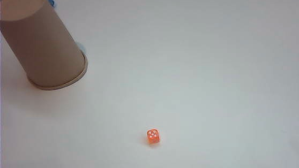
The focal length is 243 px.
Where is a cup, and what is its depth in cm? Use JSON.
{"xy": [45, 46], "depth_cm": 25.9}
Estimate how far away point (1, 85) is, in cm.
30.6
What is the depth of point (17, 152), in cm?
26.4
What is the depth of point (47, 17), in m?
0.246
